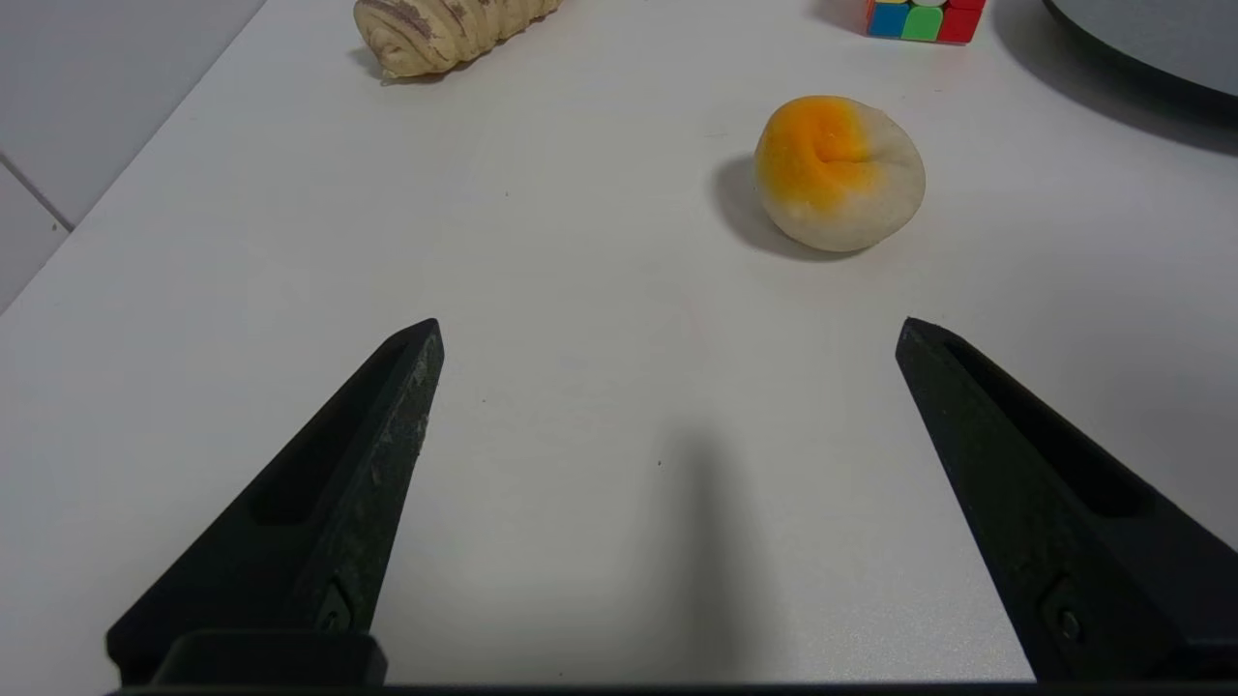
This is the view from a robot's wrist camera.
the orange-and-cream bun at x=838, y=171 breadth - 63 mm
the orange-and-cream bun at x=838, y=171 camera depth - 220 mm
